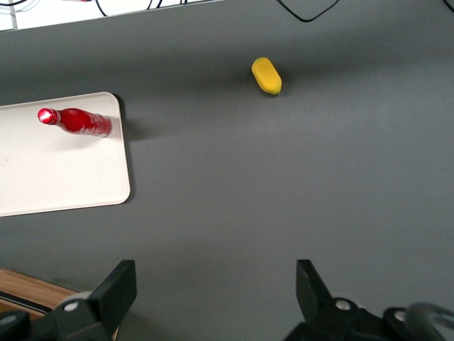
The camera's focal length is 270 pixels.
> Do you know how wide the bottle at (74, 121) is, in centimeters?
approximately 4.8 cm
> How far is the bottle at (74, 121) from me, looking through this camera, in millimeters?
approximately 523 mm
